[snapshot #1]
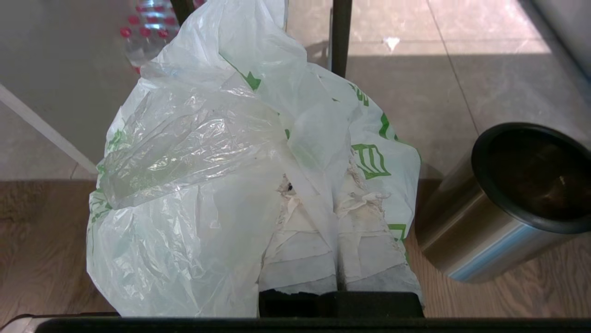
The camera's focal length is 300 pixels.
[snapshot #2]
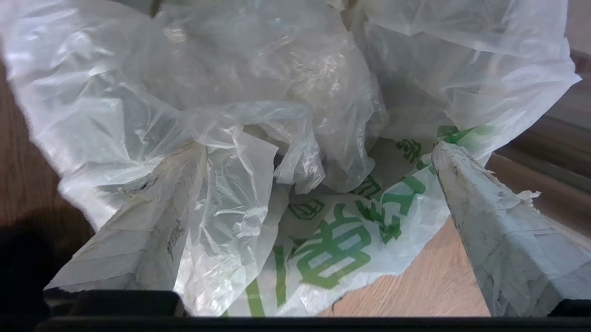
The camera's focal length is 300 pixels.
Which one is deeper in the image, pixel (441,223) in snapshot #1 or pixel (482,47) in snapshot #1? pixel (482,47) in snapshot #1
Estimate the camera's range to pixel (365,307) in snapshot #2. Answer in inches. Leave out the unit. 26.0
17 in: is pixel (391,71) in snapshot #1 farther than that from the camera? Yep
